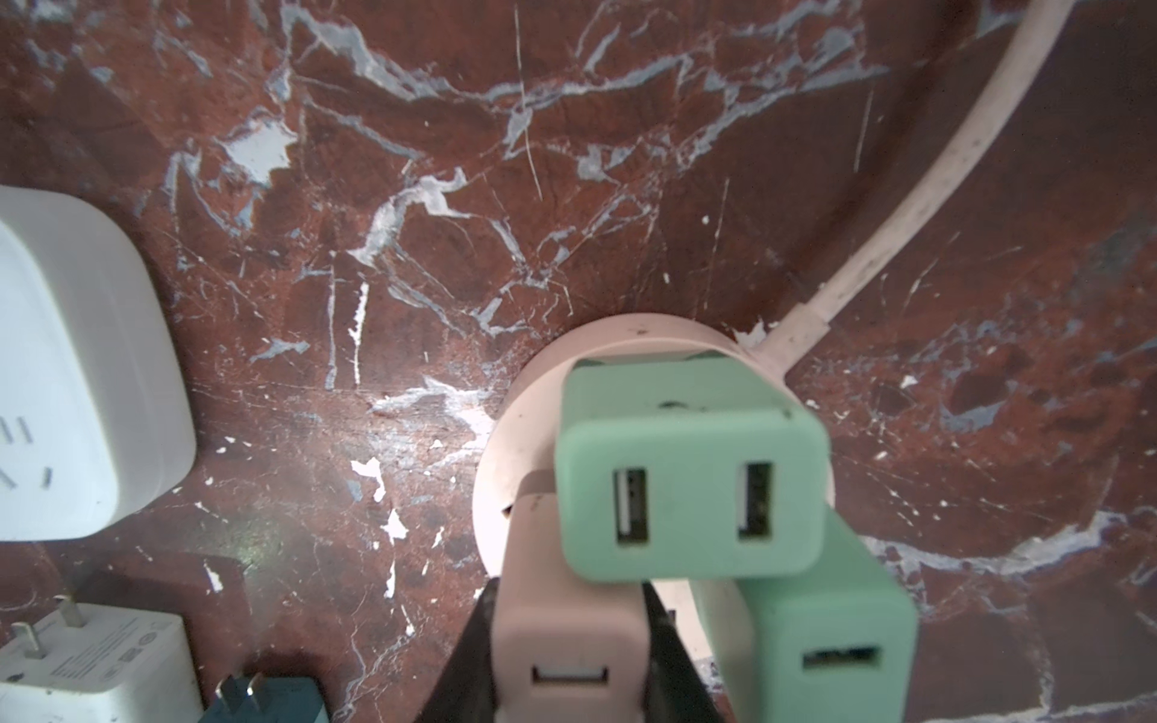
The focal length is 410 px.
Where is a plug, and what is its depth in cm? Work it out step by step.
Location: (572, 628)
Opposite edges: (495, 607), (645, 607)
Apparent size = 645 - 495 = 150 px
True size ~ 2.5 cm
Distance = focal length * true size / apparent size = 410 * 2.5 / 150 = 6.8 cm
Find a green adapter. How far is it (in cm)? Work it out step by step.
Location: (689, 453)
Opposite edges: (555, 470), (828, 462)
Apparent size = sqrt((828 - 555)**2 + (470 - 462)**2) = 273 px
True size ~ 4.0 cm
Distance = focal length * true size / apparent size = 410 * 4.0 / 273 = 6.0 cm
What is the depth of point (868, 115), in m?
0.11
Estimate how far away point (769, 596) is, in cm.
6.7
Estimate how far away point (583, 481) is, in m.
0.06
